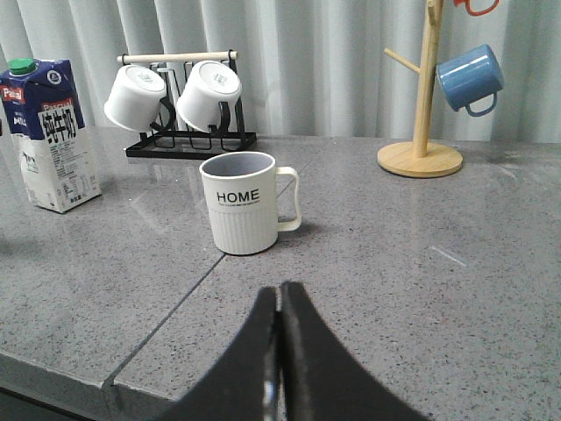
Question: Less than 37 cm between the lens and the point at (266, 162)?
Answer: no

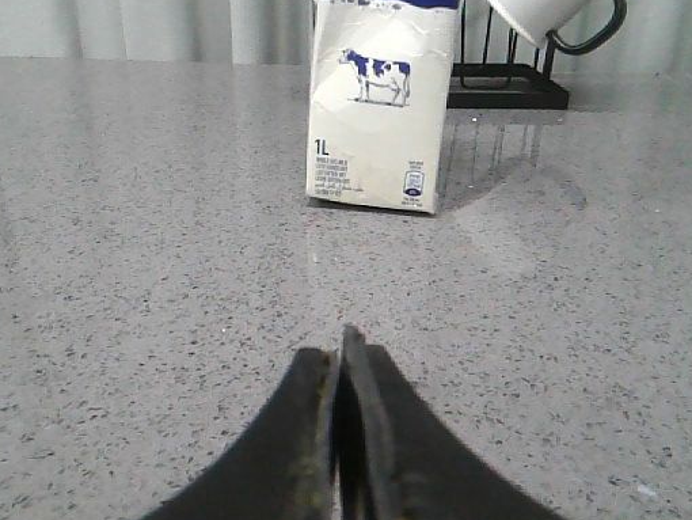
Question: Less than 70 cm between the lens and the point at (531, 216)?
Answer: yes

